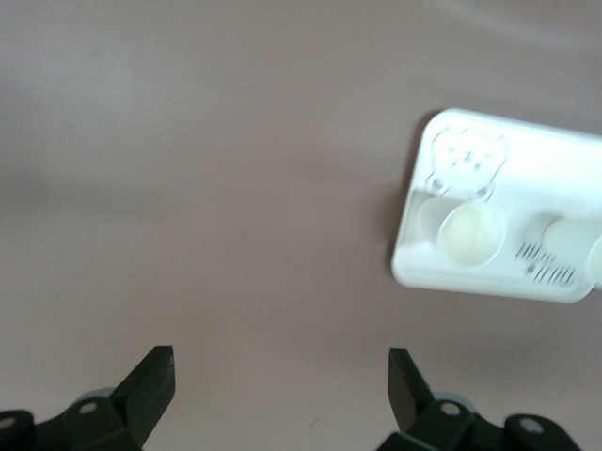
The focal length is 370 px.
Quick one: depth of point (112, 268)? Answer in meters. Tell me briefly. Estimated at 0.431 meters.
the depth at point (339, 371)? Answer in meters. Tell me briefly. 0.511 meters from the camera.
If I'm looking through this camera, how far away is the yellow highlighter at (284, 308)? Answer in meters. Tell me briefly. No yellow highlighter in view, so I can't say.
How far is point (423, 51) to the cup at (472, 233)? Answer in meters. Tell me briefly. Roughly 0.213 meters.
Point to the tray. (527, 149)
